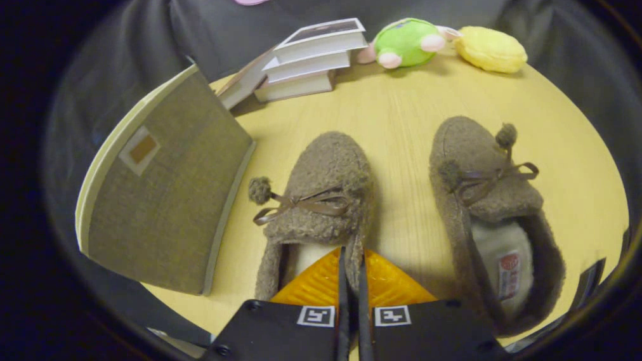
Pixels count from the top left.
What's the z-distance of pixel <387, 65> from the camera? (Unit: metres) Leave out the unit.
0.303
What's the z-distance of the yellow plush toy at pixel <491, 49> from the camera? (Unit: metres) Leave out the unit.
0.221
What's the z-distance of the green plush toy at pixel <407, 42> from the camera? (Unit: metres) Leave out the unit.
0.265
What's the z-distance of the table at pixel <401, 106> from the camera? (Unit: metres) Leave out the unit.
0.278
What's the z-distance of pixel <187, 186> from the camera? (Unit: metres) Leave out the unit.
0.203
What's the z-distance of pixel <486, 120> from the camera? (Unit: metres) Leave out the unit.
0.216
